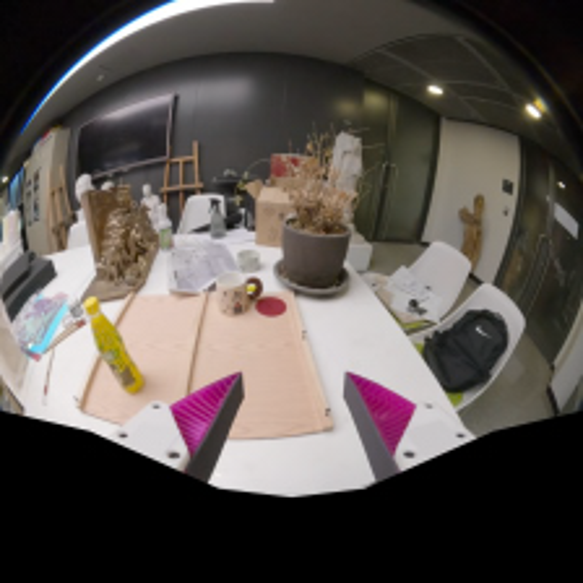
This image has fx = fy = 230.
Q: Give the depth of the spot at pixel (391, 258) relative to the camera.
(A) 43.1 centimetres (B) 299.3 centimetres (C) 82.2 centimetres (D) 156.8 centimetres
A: B
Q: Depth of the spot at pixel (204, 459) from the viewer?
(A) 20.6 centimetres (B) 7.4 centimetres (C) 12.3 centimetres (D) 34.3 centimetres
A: B
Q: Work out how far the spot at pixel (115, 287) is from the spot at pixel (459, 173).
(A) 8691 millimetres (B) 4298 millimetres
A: B
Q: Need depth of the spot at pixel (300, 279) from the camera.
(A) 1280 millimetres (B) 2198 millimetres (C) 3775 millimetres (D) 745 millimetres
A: D
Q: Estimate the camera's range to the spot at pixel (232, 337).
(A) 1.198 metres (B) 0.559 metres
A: B
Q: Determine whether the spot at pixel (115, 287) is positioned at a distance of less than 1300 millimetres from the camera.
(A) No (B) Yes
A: B
